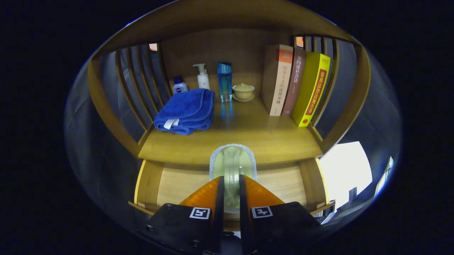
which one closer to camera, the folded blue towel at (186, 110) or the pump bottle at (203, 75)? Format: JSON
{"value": "folded blue towel"}
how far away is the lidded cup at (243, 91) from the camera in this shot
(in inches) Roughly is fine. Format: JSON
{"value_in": 15}
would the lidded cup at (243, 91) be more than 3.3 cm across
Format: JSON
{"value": true}
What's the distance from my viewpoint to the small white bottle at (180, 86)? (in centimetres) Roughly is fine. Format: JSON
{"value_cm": 40}
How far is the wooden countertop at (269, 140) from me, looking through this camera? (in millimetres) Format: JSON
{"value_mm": 299}
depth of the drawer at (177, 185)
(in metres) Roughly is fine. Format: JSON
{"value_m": 0.32}
